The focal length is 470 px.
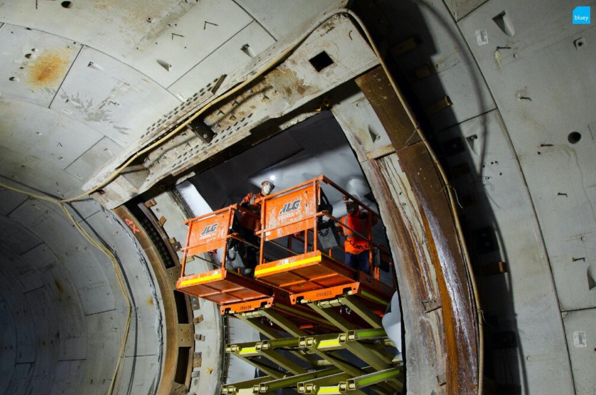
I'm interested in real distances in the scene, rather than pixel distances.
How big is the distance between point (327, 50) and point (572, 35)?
1934 millimetres

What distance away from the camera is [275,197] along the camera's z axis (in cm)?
609

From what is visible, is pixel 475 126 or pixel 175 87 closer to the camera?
pixel 475 126

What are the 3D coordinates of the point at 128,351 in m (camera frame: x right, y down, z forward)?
(-3.20, 2.90, 8.91)

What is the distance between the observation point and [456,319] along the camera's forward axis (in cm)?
410

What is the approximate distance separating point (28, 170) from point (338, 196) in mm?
4907

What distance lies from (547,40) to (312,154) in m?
3.75

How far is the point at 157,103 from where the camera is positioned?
232 inches

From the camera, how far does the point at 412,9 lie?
4109mm

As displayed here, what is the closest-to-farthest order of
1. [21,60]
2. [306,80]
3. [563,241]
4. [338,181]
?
[563,241] < [306,80] < [21,60] < [338,181]

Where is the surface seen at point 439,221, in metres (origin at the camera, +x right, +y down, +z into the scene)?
(1.26, 0.21, 4.21)

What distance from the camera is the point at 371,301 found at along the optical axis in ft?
20.4

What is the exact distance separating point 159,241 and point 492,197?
5.12 metres

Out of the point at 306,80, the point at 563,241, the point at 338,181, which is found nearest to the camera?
the point at 563,241

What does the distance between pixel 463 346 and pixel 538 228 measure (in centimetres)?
116

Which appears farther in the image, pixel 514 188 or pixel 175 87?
pixel 175 87

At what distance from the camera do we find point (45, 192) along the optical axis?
7.86m

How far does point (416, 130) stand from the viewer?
13.6 ft

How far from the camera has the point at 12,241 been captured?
31.9ft

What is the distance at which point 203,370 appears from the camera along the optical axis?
734 centimetres

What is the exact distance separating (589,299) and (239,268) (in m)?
4.46

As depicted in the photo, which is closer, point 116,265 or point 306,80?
point 306,80

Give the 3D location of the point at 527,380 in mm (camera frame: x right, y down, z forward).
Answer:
(1854, 1479, 3818)
